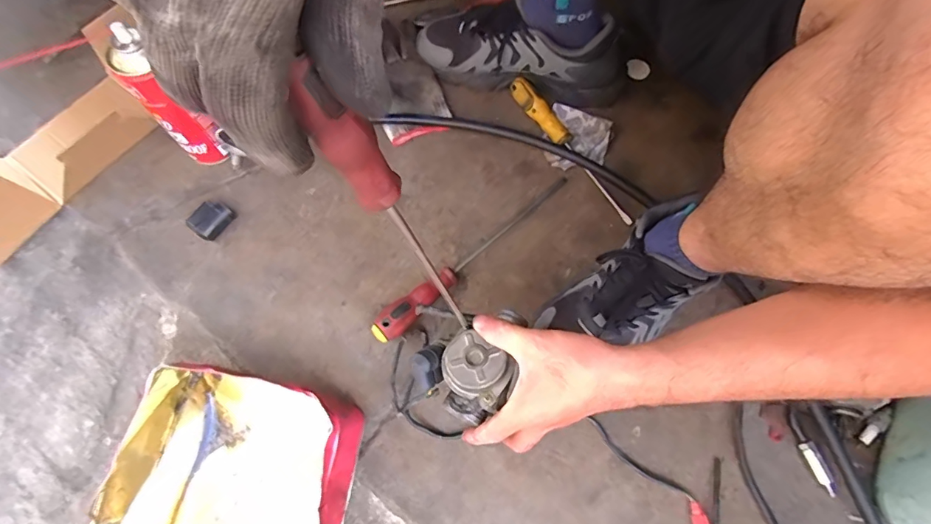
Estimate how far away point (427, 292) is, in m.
0.53
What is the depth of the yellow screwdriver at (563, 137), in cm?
59.2
